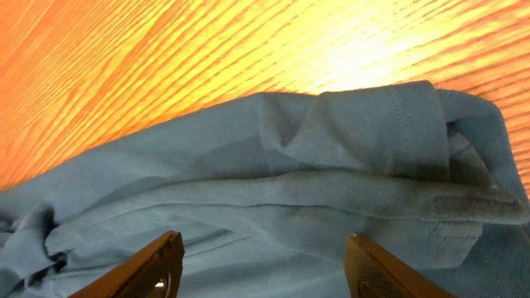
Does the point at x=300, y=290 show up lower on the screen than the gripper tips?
Yes.
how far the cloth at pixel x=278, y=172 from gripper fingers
It measures 4.4 inches.
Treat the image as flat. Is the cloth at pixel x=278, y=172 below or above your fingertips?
The cloth at pixel x=278, y=172 appears above the fingertips in the image.
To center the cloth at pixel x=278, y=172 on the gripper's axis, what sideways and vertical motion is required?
Shift 0.5 inches right and 1.2 inches down.
